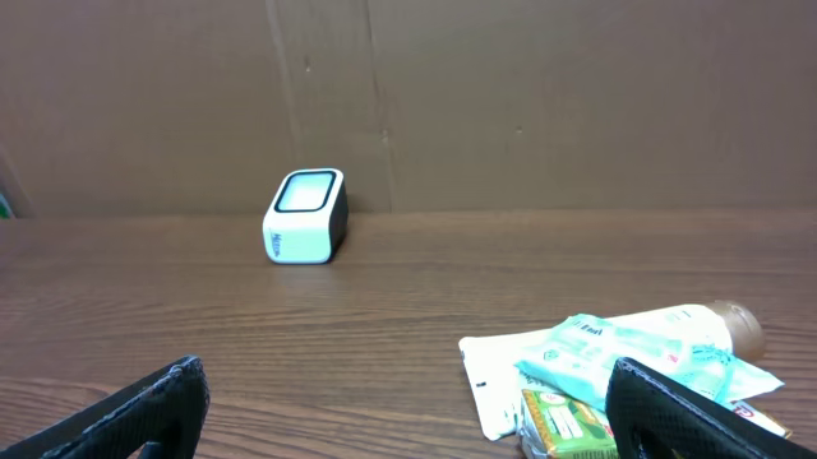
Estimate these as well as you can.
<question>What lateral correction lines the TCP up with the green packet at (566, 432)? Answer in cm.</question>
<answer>right 8.7</answer>
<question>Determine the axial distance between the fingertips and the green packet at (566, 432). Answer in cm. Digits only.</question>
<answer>8.6</answer>
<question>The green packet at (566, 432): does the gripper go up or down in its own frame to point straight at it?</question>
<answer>down</answer>
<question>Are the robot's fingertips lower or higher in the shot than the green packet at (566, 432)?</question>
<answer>higher</answer>
